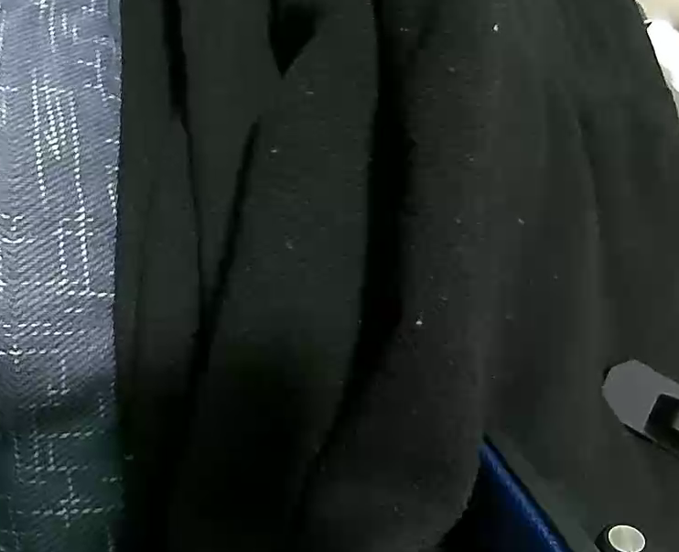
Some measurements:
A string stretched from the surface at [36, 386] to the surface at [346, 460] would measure 6 cm.
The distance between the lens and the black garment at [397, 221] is 9 cm.
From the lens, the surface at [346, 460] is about 8 cm away.
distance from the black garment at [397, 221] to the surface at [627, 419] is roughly 9 cm
